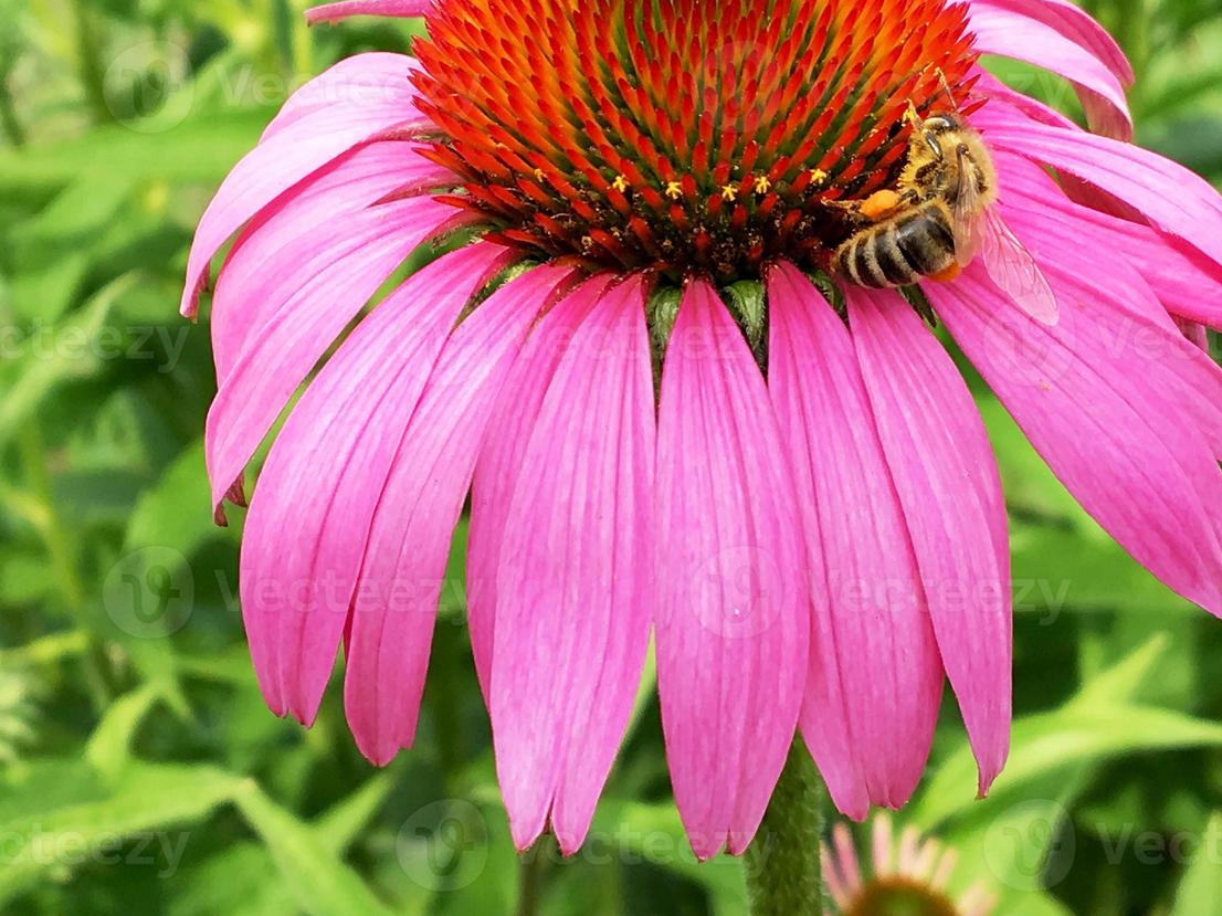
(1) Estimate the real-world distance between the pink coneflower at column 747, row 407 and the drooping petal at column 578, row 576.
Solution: ~1.4 cm
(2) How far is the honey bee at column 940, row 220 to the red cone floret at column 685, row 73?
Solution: ~2.0 cm
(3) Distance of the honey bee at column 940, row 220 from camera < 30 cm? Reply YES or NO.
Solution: YES
